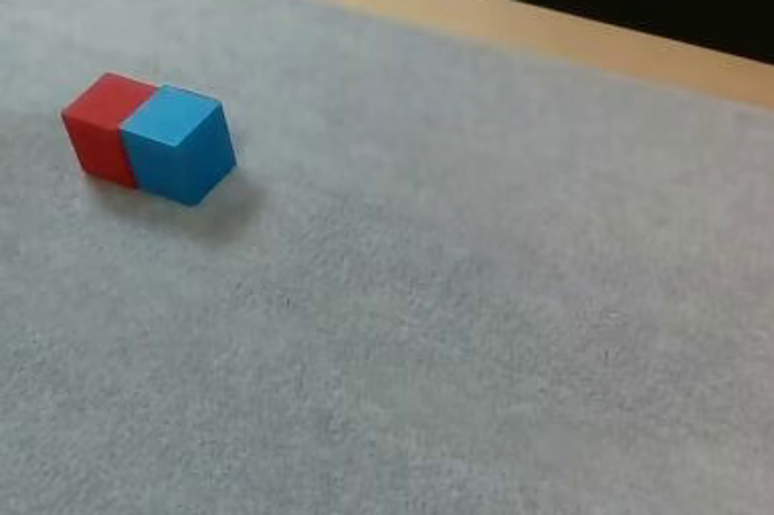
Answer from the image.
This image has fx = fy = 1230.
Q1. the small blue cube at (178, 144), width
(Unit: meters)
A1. 0.061 m or so.

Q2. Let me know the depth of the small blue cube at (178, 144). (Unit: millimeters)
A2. Approximately 608 mm.

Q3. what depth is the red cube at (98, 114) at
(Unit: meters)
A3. That's 0.634 m.

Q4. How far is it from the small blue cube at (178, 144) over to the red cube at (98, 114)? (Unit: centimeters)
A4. Around 5.5 cm.

